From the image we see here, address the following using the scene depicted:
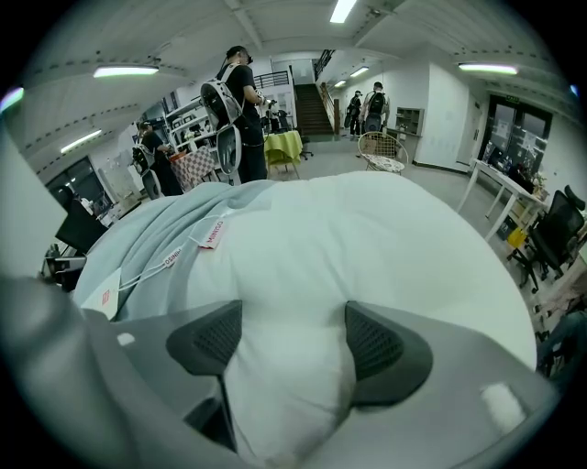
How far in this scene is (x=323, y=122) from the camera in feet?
15.205

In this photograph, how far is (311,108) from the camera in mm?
4691

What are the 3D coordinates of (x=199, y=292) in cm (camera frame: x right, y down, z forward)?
(-7.1, 4.5, 9.1)

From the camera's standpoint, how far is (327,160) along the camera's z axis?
271.9 cm

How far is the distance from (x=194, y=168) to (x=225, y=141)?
1.242 metres

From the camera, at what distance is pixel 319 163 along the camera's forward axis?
8.651 feet

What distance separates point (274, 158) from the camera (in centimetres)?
209.2

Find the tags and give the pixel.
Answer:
(212,231)

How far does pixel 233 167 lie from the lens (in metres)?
1.117

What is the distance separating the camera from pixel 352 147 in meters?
3.107

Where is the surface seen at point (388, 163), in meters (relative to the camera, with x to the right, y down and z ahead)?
(0.955, -0.703, 1.119)

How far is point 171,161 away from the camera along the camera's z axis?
1.656 metres
